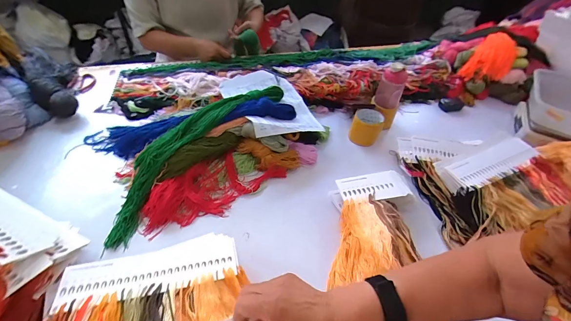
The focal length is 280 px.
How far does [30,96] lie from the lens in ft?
2.563

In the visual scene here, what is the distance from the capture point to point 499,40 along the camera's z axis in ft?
3.513

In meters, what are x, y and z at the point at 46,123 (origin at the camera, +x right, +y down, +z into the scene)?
(-0.689, -0.106, 0.812)

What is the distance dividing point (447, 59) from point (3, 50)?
1.511m

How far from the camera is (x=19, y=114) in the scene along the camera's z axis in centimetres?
71.2

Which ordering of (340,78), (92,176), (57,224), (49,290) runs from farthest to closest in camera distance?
(340,78) > (92,176) > (57,224) > (49,290)

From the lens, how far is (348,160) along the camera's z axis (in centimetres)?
79.0

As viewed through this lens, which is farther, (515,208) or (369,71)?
(369,71)

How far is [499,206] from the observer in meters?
0.614

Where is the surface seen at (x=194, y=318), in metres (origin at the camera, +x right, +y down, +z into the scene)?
(-0.137, 0.239, 0.426)

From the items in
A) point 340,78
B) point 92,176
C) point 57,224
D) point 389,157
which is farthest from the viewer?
point 340,78

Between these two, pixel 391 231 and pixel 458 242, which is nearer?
pixel 391 231

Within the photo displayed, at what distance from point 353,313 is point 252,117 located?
19.54 inches

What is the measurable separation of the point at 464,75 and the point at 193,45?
1.074 metres

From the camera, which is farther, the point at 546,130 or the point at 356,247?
the point at 546,130

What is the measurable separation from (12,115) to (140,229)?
0.464 meters

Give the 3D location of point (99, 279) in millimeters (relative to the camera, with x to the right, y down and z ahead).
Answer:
(-299, 191, 452)

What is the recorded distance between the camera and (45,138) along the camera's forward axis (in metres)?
0.789

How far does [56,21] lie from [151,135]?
2.264m

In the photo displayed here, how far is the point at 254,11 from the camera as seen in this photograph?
152.1 cm

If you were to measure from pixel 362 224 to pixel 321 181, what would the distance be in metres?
0.175

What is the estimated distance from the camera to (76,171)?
2.307 ft

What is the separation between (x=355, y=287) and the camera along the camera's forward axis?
34.6 centimetres
